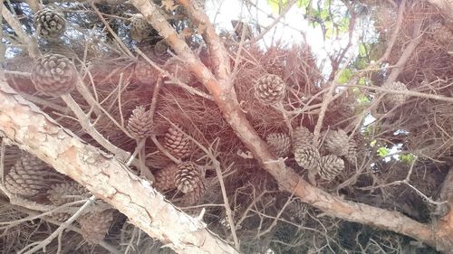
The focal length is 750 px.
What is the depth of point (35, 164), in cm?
125.8
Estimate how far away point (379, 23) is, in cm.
143.1
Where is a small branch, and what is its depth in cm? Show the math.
Position in the image: (173, 78)
Edges: (133, 46), (212, 99)
Apparent size = sqrt((212 - 133)**2 + (99 - 46)**2) = 95 px
Real size ~ 15.0 cm
Distance from the camera = focal length * real size / apparent size = 750 * 15.0 / 95 = 118.4 cm
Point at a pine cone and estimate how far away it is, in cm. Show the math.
Position in the image: (54, 75)
Edges: (33, 68), (76, 81)
Apparent size = sqrt((76 - 33)**2 + (81 - 68)**2) = 45 px
Real size ~ 6.5 cm
Distance from the camera = focal length * real size / apparent size = 750 * 6.5 / 45 = 108.3 cm
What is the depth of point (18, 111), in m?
0.998
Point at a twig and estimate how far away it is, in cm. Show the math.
Position in the image: (226, 202)
Edges: (211, 153), (238, 249)
Apparent size = sqrt((238 - 211)**2 + (249 - 153)**2) = 100 px
Real size ~ 16.7 cm
Distance from the camera = focal length * real size / apparent size = 750 * 16.7 / 100 = 125.2 cm
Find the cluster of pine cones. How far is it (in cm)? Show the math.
Position in the image: (57, 195)
Edges: (13, 165), (108, 230)
Apparent size = sqrt((108 - 13)**2 + (230 - 165)**2) = 115 px
Real size ~ 19.6 cm
Distance from the camera = focal length * real size / apparent size = 750 * 19.6 / 115 = 127.8 cm
